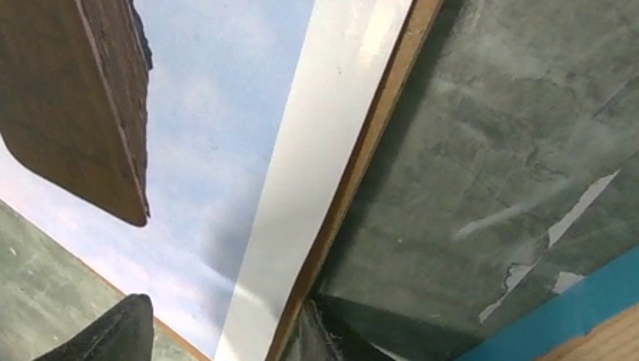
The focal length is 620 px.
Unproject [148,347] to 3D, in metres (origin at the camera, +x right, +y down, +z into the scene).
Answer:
(-0.039, 0.038, 0.135)

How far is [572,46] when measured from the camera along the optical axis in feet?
0.316

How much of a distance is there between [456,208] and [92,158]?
10.3 centimetres

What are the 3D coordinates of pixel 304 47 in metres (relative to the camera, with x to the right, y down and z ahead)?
(-0.003, -0.024, 0.118)

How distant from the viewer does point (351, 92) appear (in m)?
0.116

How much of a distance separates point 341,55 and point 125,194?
0.276 feet

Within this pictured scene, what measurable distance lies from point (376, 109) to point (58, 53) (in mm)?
89

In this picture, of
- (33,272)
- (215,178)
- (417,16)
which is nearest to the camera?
(417,16)

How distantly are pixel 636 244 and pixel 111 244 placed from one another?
14.2 cm

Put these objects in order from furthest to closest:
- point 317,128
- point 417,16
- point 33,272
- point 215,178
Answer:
point 33,272 → point 215,178 → point 317,128 → point 417,16

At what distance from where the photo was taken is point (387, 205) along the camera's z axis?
0.417ft

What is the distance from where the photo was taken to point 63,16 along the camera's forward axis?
14.8cm

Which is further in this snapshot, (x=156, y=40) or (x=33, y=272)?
(x=33, y=272)

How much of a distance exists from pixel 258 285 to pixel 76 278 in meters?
0.096

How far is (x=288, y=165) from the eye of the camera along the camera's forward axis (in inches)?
5.22

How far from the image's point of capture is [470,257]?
122 millimetres

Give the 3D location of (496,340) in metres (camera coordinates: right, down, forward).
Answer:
(0.034, 0.031, 0.124)

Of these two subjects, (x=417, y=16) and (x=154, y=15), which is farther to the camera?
(x=154, y=15)

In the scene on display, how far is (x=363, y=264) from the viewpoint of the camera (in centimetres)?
13.8

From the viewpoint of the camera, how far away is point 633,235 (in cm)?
10.4

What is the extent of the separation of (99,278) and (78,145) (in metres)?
0.059

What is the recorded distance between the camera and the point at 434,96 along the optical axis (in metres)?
0.111

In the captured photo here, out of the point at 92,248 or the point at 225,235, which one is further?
the point at 92,248
